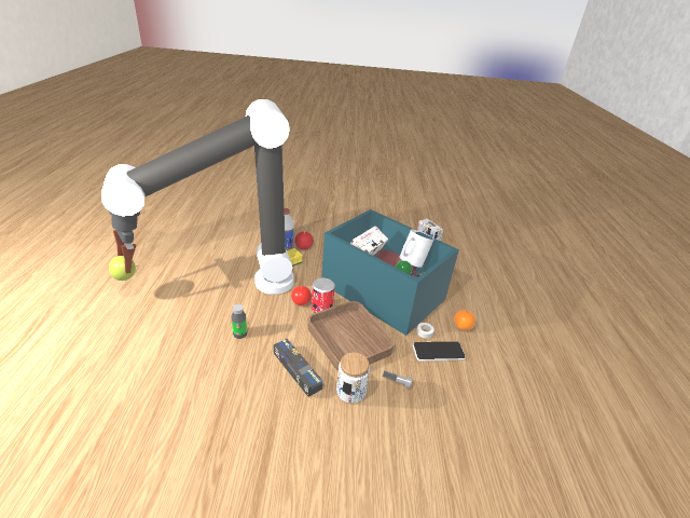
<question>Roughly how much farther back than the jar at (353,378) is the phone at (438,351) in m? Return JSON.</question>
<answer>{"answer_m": 0.23}</answer>
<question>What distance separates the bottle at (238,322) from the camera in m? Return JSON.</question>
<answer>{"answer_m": 1.26}</answer>
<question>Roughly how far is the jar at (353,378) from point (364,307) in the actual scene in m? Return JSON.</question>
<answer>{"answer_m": 0.40}</answer>
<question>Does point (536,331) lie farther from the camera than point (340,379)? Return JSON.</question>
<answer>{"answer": true}</answer>
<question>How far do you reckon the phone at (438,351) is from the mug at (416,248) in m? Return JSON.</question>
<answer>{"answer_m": 0.35}</answer>
